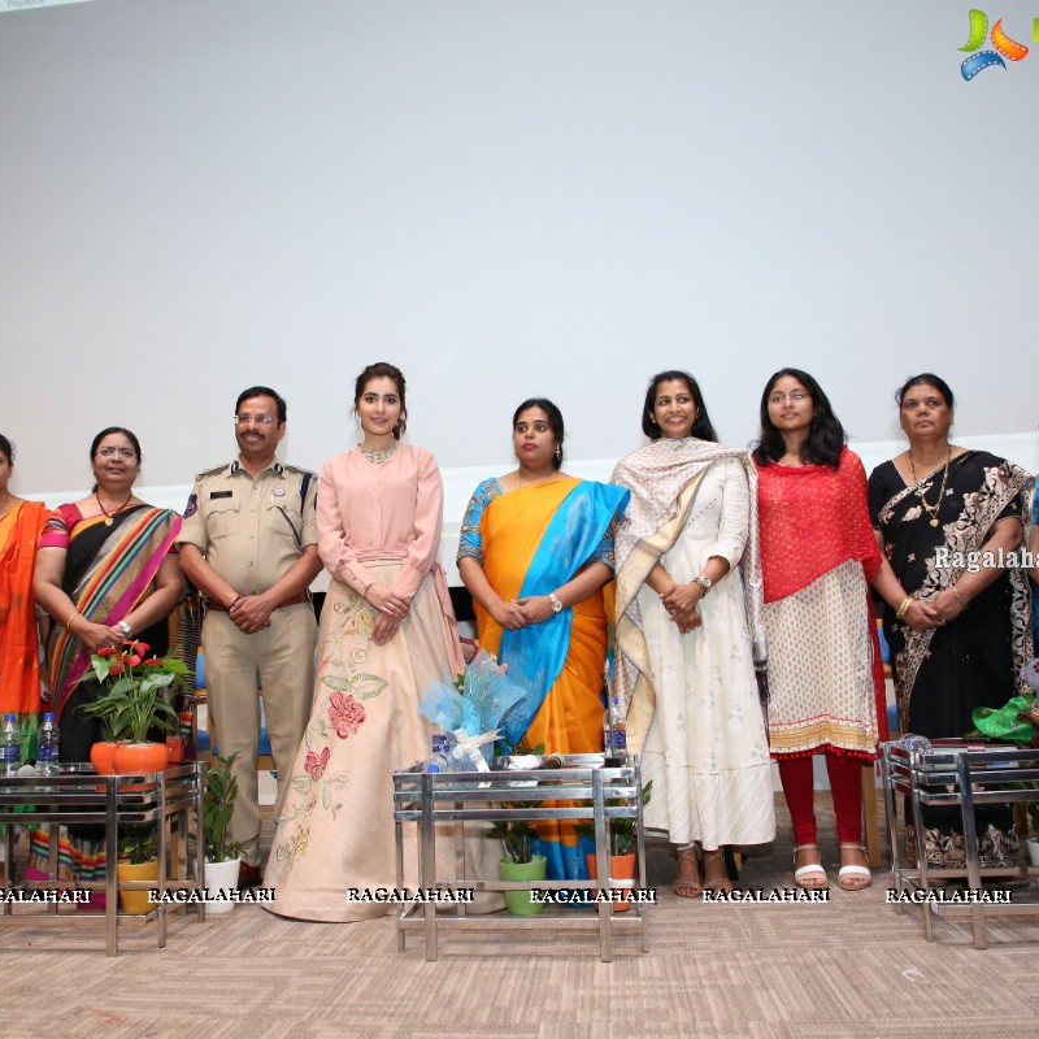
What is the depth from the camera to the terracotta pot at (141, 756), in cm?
242.6
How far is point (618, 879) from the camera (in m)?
2.432
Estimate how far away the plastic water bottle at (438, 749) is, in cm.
229.9
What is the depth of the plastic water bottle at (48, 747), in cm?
252.1
